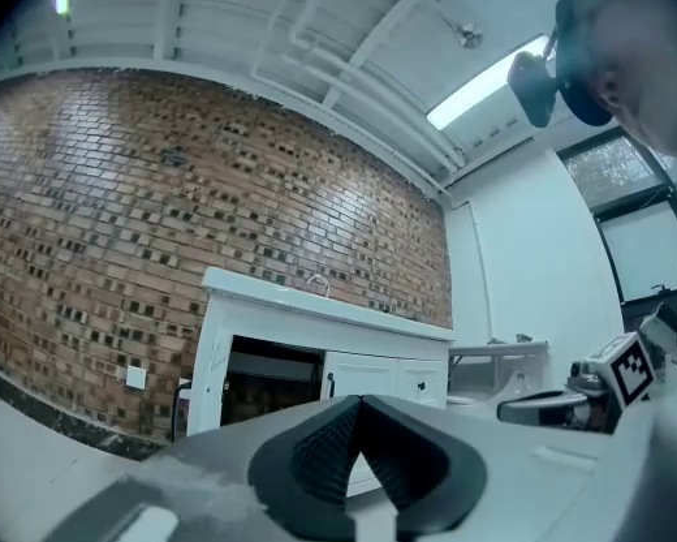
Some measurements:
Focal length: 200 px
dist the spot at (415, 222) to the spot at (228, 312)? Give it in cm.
Approximately 167.1 cm.
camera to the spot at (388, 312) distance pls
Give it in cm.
About 125.2 cm.
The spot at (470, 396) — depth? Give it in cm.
The depth is 90.4 cm.
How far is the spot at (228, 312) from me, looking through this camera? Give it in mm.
The camera is 446 mm from the spot at (228, 312).
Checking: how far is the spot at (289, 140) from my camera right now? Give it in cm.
I'd say 120.9 cm.
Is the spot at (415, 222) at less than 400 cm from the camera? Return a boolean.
True
